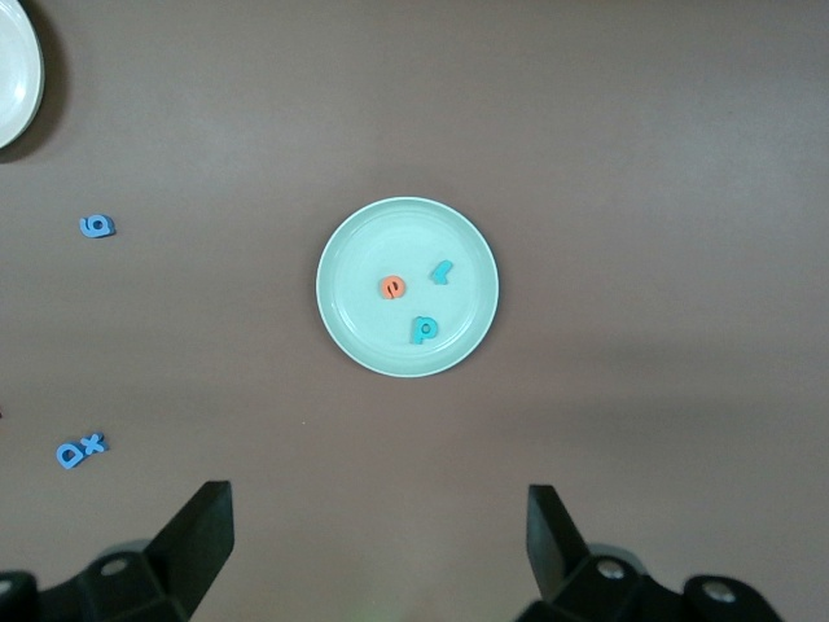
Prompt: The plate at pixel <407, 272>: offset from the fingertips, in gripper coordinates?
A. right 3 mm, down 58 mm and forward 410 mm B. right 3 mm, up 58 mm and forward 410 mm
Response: B

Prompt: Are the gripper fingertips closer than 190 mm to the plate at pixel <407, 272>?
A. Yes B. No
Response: B

